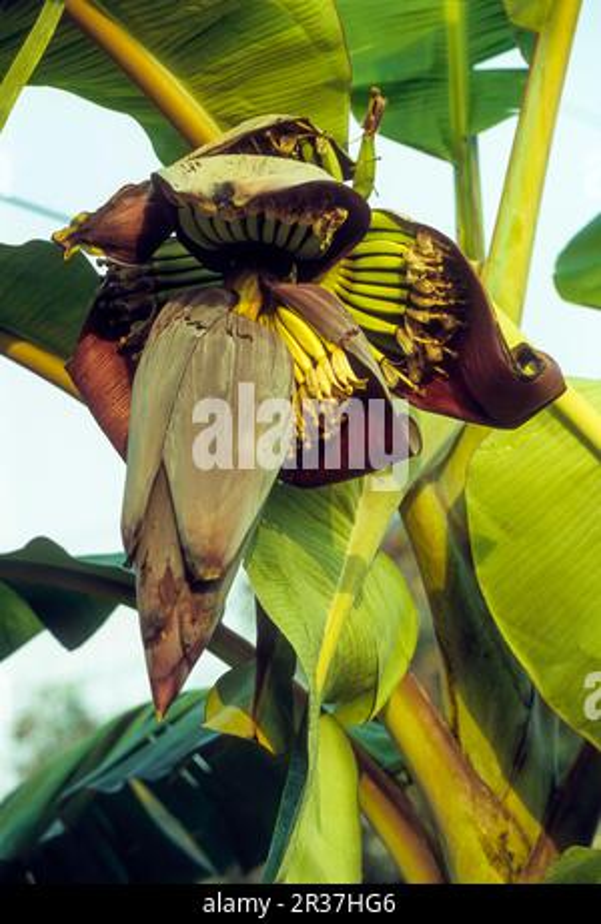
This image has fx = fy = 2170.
Between the drooping leaf near 309,606 and the banana bunch near 313,371, the distance is 0.20 m.
The breadth of the drooping leaf near 309,606 is about 0.12 m.
Measured from the camera, the drooping leaf near 309,606 is 1.70 m away.
